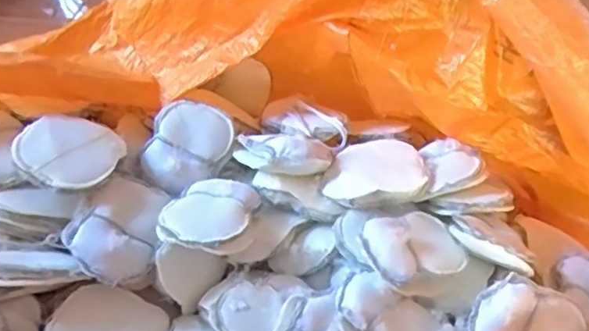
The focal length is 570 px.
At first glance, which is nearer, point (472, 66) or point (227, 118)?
point (472, 66)

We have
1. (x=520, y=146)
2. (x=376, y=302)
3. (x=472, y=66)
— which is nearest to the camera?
(x=376, y=302)

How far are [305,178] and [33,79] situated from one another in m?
0.470

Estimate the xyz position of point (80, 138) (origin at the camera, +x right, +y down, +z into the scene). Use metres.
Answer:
(-0.333, -0.042, 0.915)

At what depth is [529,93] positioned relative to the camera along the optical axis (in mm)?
916

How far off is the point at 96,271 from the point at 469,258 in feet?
1.843

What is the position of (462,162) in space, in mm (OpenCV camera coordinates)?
(291, -5, 978)

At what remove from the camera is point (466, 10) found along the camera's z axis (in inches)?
35.91

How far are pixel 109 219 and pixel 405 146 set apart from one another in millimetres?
516

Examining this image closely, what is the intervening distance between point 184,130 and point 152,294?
280mm

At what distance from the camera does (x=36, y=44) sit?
1.097 meters

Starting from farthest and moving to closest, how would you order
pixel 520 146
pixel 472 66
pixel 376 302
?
pixel 520 146
pixel 472 66
pixel 376 302

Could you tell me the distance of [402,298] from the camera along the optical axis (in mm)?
850

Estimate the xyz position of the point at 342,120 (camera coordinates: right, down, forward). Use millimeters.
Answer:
(93, -87, 1104)

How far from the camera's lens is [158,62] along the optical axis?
3.636 feet

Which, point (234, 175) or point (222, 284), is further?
point (234, 175)

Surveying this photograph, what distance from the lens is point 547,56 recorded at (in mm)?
706

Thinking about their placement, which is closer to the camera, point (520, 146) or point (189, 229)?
point (189, 229)

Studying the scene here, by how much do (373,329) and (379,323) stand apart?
0.042ft

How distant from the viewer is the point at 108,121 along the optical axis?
1104mm

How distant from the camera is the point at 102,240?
33.26 inches

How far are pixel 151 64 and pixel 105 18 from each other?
0.471 ft

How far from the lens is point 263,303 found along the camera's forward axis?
34.63 inches
